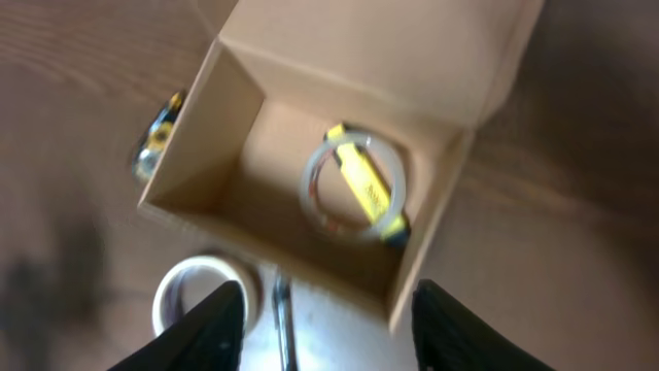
Please report the up or down distance, in the wrist camera image, between the gripper's pointing line and the box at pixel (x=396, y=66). Report lengths in m.
Up by 0.051 metres.
gripper has to go right for the box? True or false?
True.
Operator check: the yellow marker at pixel (x=360, y=174) left or right of TCP?
Right.
If the end effector travels 0.089 metres straight along where it's pointed, does it stop short of the yellow marker at pixel (x=360, y=174)? True or false?
True.
Range to the box? Report lengths in m.
About 0.217 metres.
